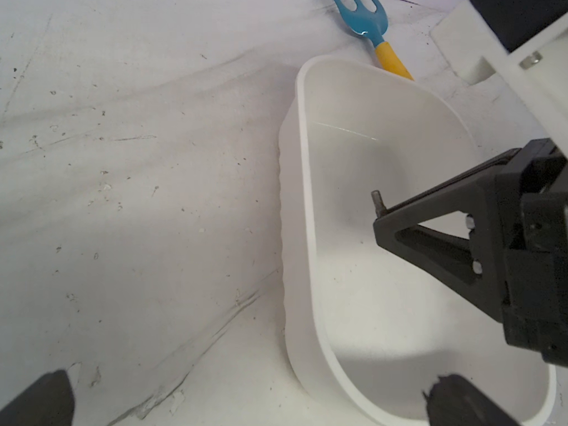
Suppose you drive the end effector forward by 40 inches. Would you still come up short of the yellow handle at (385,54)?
Nope
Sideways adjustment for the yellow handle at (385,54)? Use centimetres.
14.6 centimetres to the right
